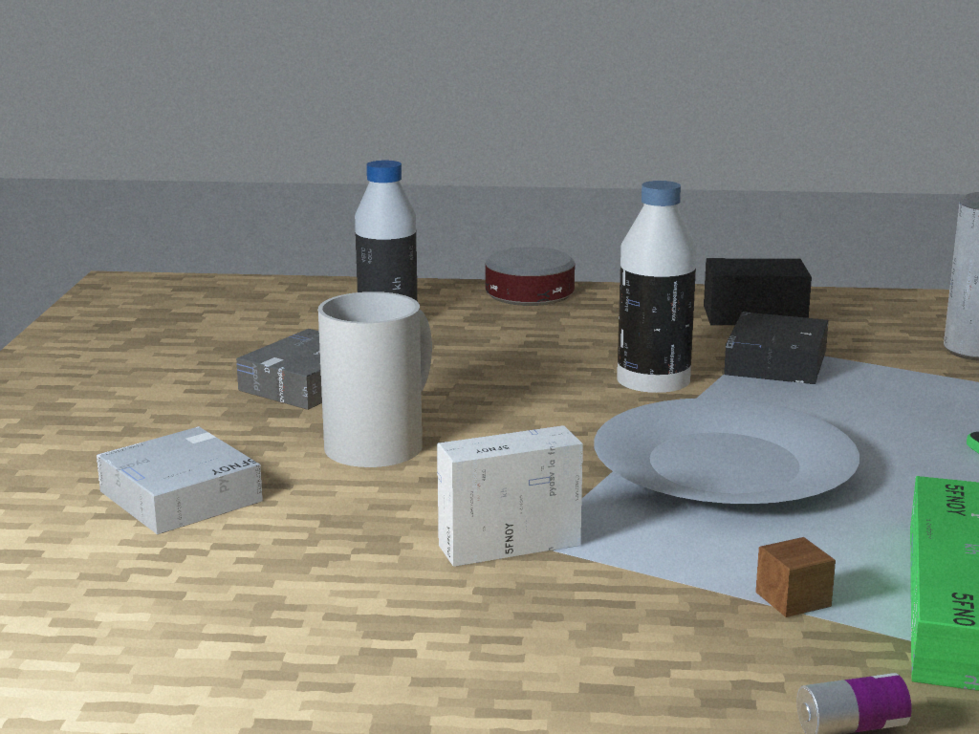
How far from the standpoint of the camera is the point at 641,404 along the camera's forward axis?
1152 millimetres

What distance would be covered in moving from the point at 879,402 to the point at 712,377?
5.29 inches

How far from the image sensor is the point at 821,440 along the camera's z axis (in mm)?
1056

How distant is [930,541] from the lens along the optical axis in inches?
33.64

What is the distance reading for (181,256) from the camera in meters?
4.76

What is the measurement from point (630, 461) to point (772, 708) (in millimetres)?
290

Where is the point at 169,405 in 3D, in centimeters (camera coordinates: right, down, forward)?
(-24.8, 3.0, 115.2)

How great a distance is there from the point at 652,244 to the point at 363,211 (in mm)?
273

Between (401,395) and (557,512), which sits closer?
(557,512)

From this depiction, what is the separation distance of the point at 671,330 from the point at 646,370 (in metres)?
0.04

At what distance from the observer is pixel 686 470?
3.368ft

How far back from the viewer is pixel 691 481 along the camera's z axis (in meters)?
1.01

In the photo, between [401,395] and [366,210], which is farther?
[366,210]

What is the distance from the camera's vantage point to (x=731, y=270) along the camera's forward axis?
1.33 meters

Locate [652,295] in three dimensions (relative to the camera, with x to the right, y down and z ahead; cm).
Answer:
(12.6, -5.5, 114.9)

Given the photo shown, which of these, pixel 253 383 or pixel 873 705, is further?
pixel 253 383

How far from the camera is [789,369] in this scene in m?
1.19

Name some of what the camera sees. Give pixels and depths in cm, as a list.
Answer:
- mug (373, 377): 102.0 cm
